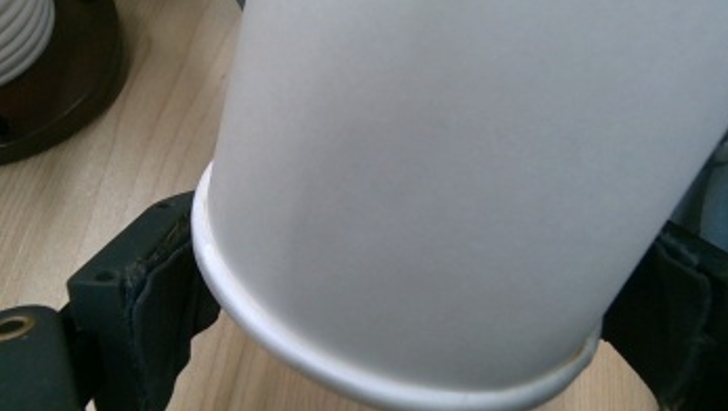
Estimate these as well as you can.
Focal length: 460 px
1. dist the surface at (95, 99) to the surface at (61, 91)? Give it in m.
Somewhere around 0.011 m.
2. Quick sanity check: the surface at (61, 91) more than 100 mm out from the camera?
yes
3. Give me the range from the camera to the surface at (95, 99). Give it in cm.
16.7 cm or so.
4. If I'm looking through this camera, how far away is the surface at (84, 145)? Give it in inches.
Roughly 6.5 in from the viewpoint.
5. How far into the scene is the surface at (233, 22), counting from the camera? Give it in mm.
That's 203 mm.
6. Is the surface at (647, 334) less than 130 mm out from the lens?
yes
